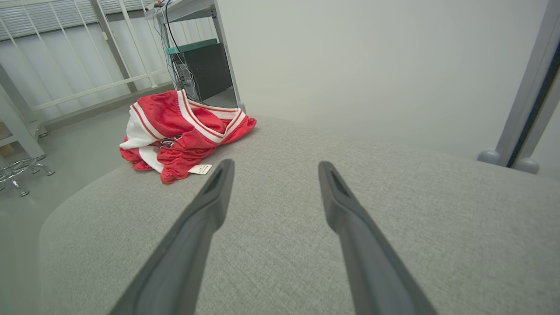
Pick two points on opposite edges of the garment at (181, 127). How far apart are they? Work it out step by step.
Actual size ≈ 12.5 cm
Edge pixels: (157, 94), (203, 158)
Apparent size = √((203 - 157)² + (158 - 94)²) = 79 px
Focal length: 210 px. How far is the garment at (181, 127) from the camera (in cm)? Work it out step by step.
Distance from the camera = focal length × actual size / apparent size = 210 × 12.5 / 79 = 33.2 cm
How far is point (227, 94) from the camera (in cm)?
224.8
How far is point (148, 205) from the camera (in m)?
0.300
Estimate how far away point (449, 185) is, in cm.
24.9
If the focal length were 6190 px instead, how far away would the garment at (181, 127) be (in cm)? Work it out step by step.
Distance from the camera = focal length × actual size / apparent size = 6190 × 12.5 / 79 = 979.4 cm
